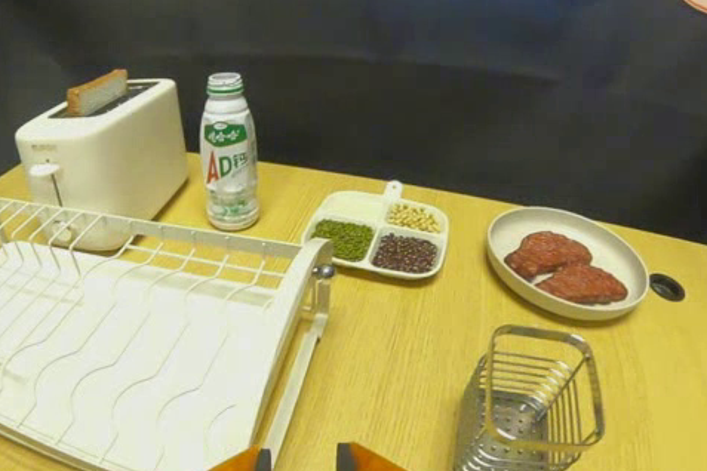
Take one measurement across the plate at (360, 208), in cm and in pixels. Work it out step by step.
Actual size ≈ 16.4 cm
Edges: (314, 211), (447, 242)
Apparent size = √((447 − 314)² + (242 − 211)²) = 137 px
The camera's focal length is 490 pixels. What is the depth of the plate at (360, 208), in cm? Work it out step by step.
Distance = focal length × actual size / apparent size = 490 × 16.4 / 137 = 58.7 cm
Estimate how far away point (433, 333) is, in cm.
43.1
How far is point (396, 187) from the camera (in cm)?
65.2
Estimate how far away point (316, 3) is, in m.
0.621
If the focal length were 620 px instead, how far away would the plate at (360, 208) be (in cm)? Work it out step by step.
Distance = focal length × actual size / apparent size = 620 × 16.4 / 137 = 74.2 cm
